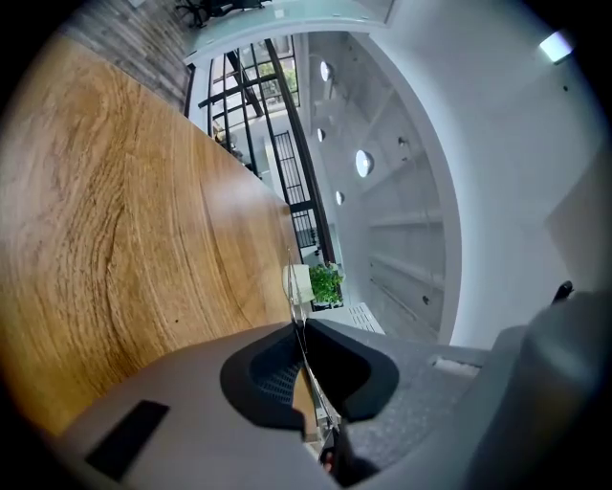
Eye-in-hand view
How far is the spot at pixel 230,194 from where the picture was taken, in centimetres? about 20.5 cm
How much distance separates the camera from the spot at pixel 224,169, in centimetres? about 19.1 cm
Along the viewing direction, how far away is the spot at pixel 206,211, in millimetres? about 143 mm
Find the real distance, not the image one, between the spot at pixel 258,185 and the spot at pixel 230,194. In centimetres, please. about 16.2 cm
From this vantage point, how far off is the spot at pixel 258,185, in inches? about 13.7 in
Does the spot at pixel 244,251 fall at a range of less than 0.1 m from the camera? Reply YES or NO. NO
